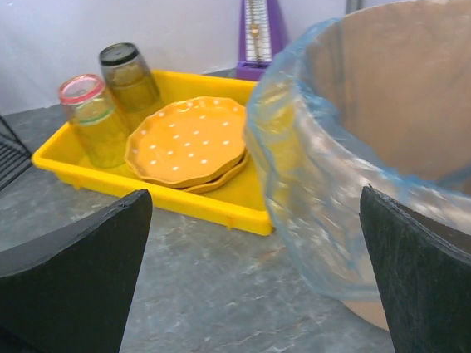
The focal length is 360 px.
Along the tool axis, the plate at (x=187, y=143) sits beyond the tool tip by 27.8 cm.
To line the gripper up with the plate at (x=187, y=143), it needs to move 10.4 cm left.
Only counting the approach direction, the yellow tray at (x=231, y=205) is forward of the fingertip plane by 13.6 cm.
